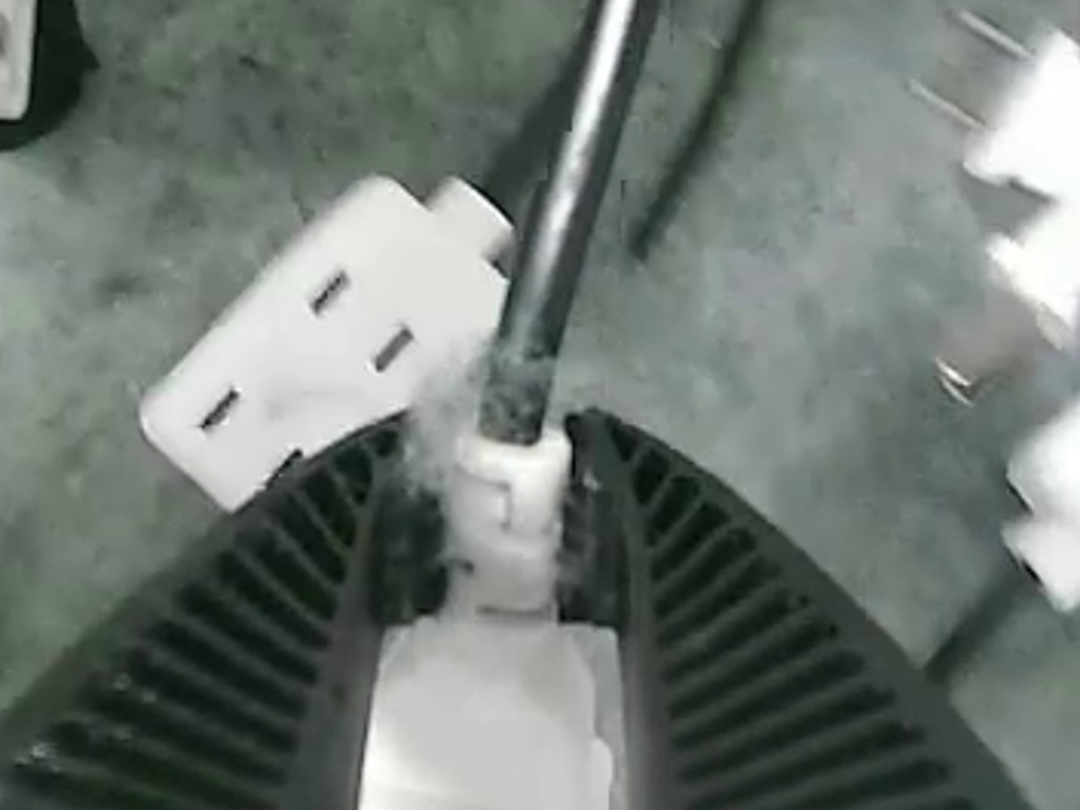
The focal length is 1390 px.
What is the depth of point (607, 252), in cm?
21.9
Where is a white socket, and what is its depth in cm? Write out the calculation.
Location: (322, 343)
Edge pixels: (196, 485), (482, 200)
Apparent size = √((482 − 196)² + (485 − 200)²) = 404 px
Actual size ≈ 5.8 cm
Distance = focal length × actual size / apparent size = 1390 × 5.8 / 404 = 20.0 cm
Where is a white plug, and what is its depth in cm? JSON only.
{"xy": [491, 722], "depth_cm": 12.7}
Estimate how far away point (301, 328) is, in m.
0.200
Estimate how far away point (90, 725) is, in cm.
8.7
